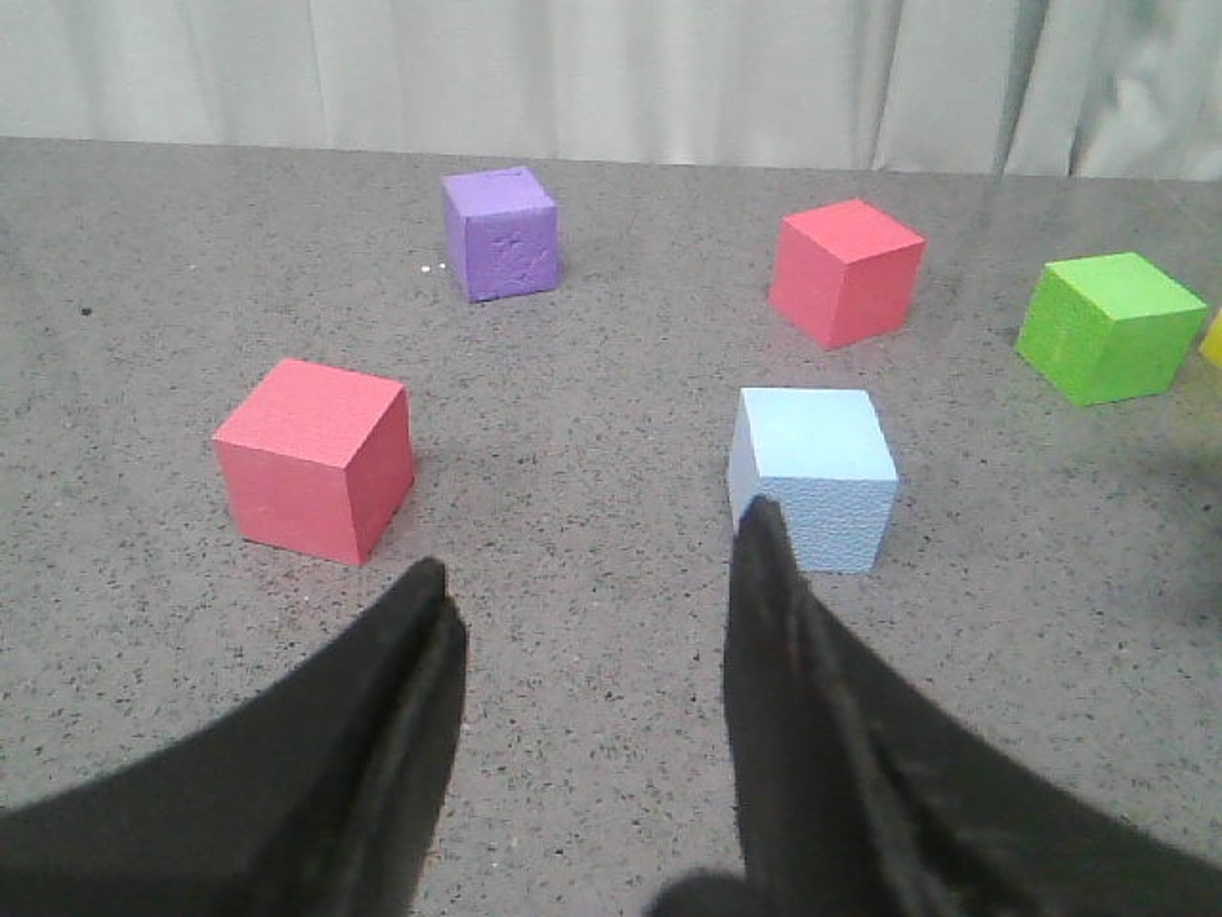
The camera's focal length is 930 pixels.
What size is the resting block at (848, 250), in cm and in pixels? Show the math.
True span ≈ 9.6 cm
Edge pixels: (823, 344), (862, 200)
Apparent span = √((862 - 823)² + (344 - 200)²) = 149 px
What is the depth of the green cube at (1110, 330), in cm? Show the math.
True span ≈ 8.7 cm
Edge pixels: (1036, 292), (1178, 366)
Apparent span = √((1178 - 1036)² + (366 - 292)²) = 160 px
Depth = focal length × true span / apparent span = 930 × 8.7 / 160 = 50.6 cm
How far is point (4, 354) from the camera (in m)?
0.538
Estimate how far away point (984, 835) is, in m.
0.066
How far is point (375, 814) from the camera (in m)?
0.084
